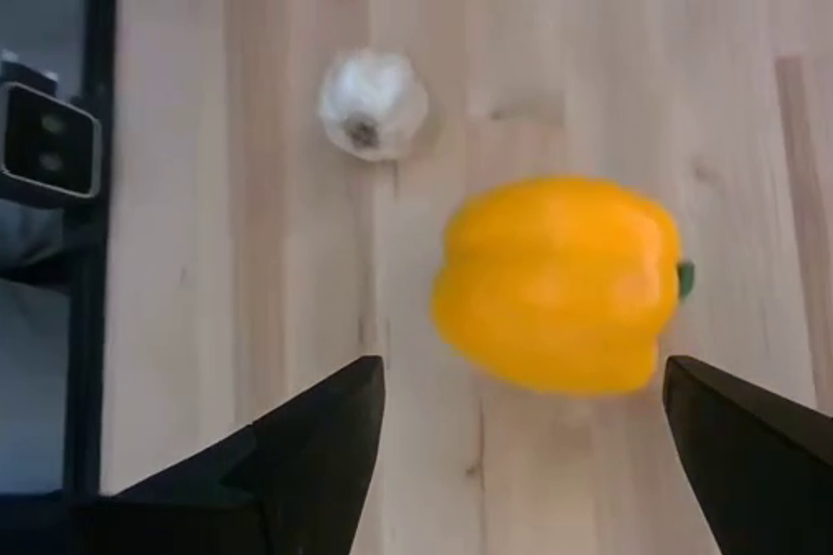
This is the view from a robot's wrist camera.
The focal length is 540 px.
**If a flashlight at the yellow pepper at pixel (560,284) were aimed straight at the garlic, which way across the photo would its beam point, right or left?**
Left

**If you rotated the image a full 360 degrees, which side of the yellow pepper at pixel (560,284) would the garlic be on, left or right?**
Left

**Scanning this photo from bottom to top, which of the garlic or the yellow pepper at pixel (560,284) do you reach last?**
The garlic

